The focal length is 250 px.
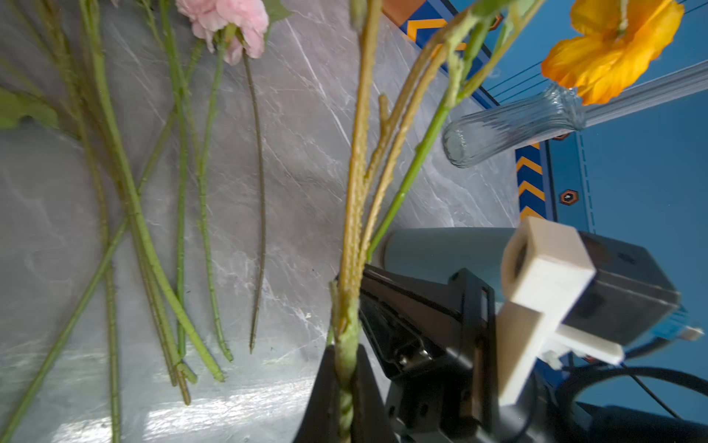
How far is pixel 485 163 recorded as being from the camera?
2.186ft

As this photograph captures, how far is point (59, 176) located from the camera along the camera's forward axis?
20.0cm

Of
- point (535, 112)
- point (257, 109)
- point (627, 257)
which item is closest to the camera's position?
point (627, 257)

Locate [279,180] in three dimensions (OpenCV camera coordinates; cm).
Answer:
(-8.2, -4.2, 31.0)

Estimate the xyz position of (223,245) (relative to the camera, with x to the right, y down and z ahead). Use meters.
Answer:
(-0.129, 0.029, 0.264)

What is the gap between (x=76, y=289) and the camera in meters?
0.197

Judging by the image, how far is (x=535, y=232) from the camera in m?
0.106

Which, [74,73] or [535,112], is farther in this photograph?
[535,112]

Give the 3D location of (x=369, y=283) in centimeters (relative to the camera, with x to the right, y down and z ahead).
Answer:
(1.7, 4.3, 16.9)

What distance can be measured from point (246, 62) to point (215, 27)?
0.083 meters

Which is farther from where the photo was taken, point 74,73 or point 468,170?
point 468,170

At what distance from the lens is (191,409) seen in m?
0.232

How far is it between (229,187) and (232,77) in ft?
0.407

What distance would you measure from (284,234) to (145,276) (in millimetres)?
137

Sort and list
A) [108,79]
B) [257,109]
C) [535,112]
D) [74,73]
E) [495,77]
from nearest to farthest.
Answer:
[74,73] < [108,79] < [257,109] < [535,112] < [495,77]

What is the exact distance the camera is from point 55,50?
0.199 m

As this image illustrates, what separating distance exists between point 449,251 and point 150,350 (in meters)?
0.323

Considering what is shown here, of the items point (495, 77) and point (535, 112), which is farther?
point (495, 77)

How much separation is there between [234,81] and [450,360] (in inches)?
13.03

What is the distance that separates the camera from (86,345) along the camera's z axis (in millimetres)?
196

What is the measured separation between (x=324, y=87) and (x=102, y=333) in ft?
1.180

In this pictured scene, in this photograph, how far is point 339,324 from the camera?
0.073m

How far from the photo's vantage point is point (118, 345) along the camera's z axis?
20.8 centimetres

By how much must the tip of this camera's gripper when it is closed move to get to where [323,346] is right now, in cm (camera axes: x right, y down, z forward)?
(-2.7, 10.4, 22.4)

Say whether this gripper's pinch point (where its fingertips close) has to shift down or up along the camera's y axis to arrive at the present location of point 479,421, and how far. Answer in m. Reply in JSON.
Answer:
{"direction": "down", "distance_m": 0.042}

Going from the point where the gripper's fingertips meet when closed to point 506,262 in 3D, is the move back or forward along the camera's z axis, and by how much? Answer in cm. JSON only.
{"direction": "forward", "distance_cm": 2.7}

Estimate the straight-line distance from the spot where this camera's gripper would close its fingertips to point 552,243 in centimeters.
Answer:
9.5
